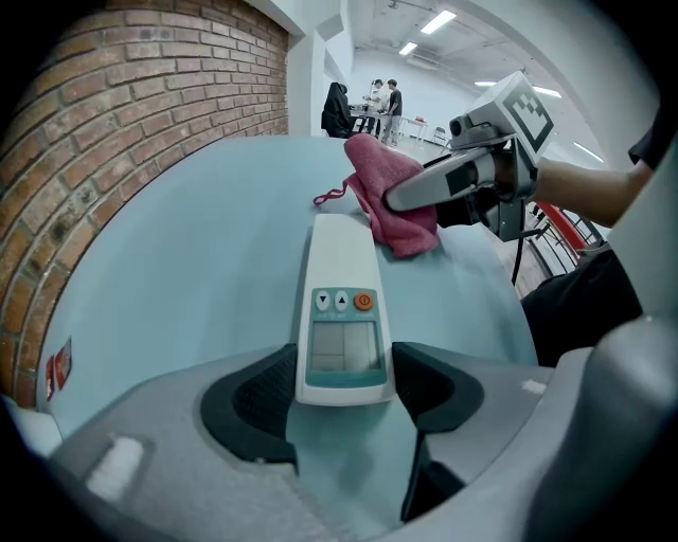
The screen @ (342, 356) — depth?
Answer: 84 mm.
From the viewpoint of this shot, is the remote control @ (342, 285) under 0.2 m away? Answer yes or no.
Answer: Yes.
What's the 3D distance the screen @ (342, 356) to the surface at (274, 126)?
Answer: 1341 mm.
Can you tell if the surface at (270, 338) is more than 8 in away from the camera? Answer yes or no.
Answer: No.
